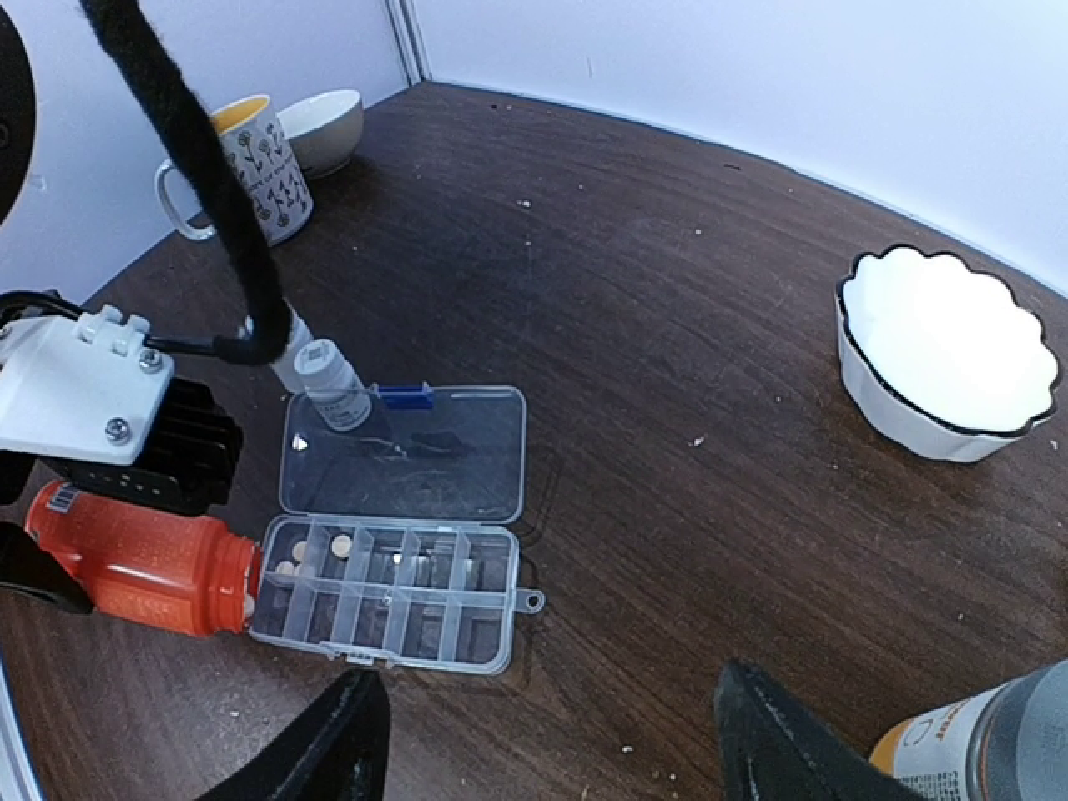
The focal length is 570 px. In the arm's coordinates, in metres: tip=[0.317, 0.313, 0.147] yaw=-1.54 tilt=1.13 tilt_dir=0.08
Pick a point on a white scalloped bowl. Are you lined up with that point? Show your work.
White scalloped bowl: pixel (952, 371)
Where the gripper would land, going straight down: (593, 755)
Error right in the picture ~ 0.226 m
Error up in the picture ~ 0.169 m
Picture right, in the arm's axes = (cos(yaw), sin(yaw)) = (cos(-1.54), sin(-1.54)) = (0.031, -1.000)
Picture up, in the arm's axes = (-sin(yaw), cos(yaw)) = (1.000, 0.031)
Move = error right * picture right + error up * picture up = 0.226 * (0.031, -1.000) + 0.169 * (1.000, 0.031) = (0.176, -0.221) m
New position = tip + move = (0.317, 0.313) + (0.176, -0.221) = (0.493, 0.092) m
Length of the move = sqrt(0.176**2 + (-0.221)**2) = 0.283 m
Lined up (within 0.02 m)? 0.283 >= 0.02, so no
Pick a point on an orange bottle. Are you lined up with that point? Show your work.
Orange bottle: pixel (154, 568)
Where the gripper would land, going straight down: (593, 755)
Error right in the picture ~ -0.164 m
Error up in the picture ~ 0.049 m
Picture right, in the arm's axes = (cos(yaw), sin(yaw)) = (cos(-1.54), sin(-1.54)) = (0.031, -1.000)
Picture up, in the arm's axes = (-sin(yaw), cos(yaw)) = (1.000, 0.031)
Move = error right * picture right + error up * picture up = -0.164 * (0.031, -1.000) + 0.049 * (1.000, 0.031) = (0.044, 0.166) m
New position = tip + move = (0.317, 0.313) + (0.044, 0.166) = (0.361, 0.479) m
Length of the move = sqrt(0.044**2 + 0.166**2) = 0.172 m
Lined up (within 0.02 m)? 0.172 >= 0.02, so no
